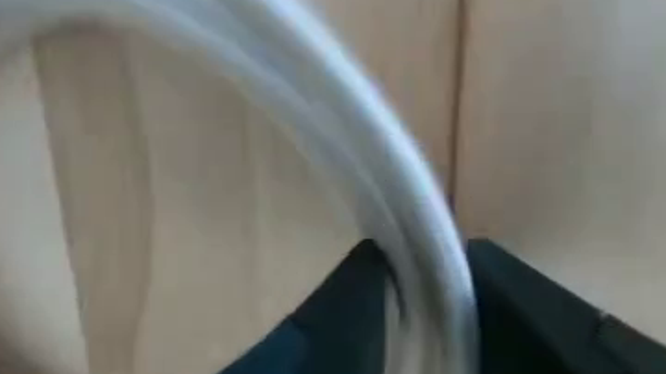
**Which is at less depth: pixel column 607, row 32 or pixel column 119, row 130?**
Pixel column 607, row 32

**What's the distance from my viewpoint to pixel column 86, row 287 in metres?**
Around 0.134 metres

**distance camera pixel column 637, row 147
Measure in metres.**
Around 0.098 metres

